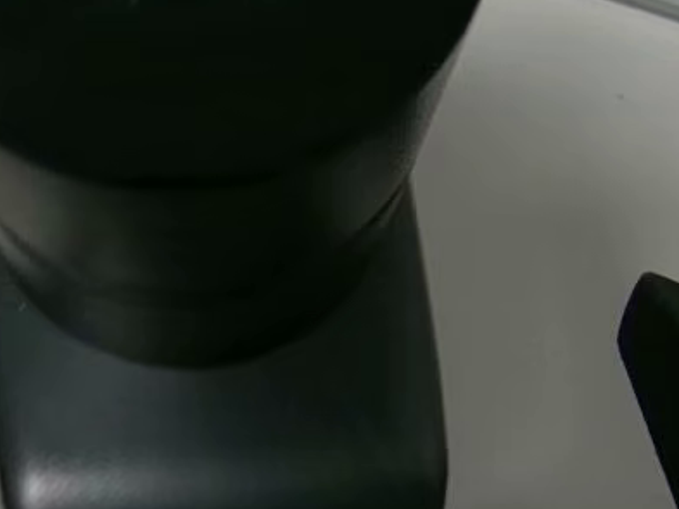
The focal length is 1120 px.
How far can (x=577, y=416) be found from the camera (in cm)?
19.7

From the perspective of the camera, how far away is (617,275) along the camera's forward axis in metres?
0.208

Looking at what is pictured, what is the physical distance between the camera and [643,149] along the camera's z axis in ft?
0.716

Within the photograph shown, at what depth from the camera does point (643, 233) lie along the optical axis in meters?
0.212

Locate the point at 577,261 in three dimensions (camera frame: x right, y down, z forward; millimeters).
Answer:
(39, 2, 208)

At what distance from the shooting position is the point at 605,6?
227mm

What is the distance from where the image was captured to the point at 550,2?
22.6 cm

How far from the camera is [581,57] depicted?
22.3 centimetres

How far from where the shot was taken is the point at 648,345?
0.122 meters

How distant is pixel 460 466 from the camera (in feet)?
0.626
